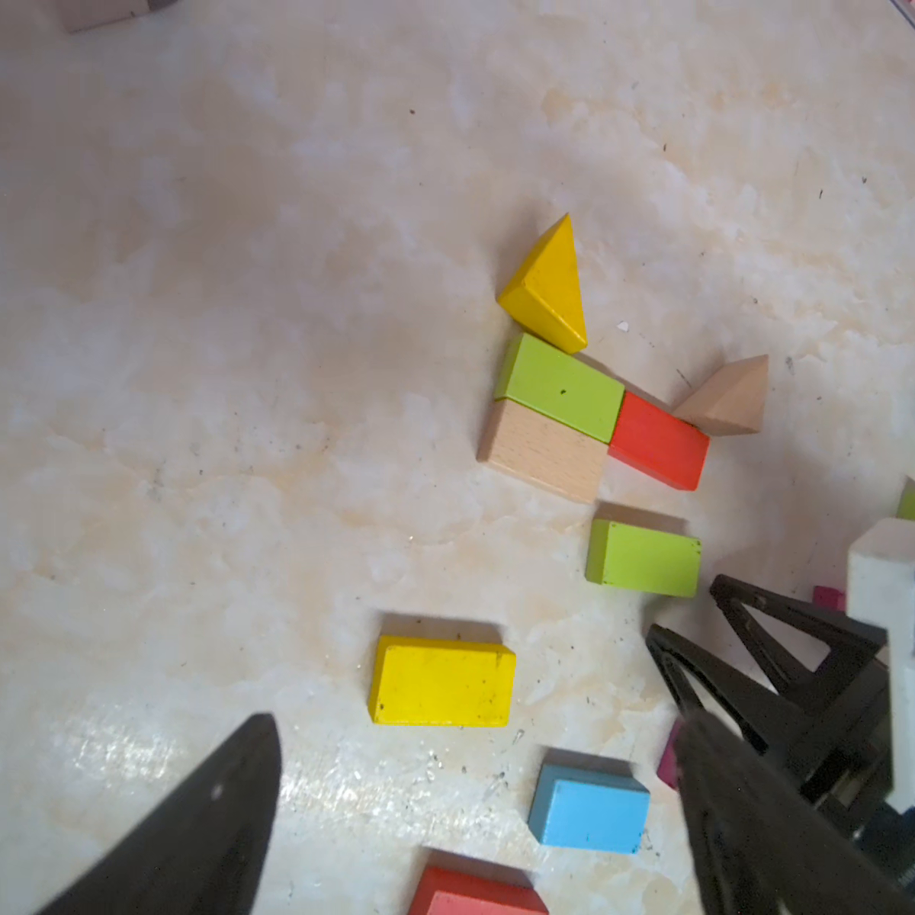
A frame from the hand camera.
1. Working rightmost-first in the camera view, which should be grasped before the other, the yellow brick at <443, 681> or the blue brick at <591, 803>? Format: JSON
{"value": "the blue brick"}
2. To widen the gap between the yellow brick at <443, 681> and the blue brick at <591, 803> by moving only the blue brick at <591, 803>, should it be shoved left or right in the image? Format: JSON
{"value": "right"}
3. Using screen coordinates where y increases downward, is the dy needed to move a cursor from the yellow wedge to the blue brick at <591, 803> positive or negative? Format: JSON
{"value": "positive"}
